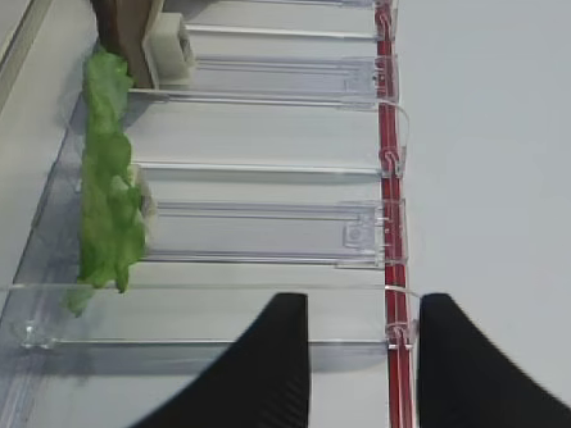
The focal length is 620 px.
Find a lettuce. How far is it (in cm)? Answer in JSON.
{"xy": [109, 182], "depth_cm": 23.8}
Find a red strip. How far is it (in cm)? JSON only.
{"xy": [390, 164], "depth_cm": 36.3}
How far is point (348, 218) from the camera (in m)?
0.339
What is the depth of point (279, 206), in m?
0.341
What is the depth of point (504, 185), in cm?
36.0
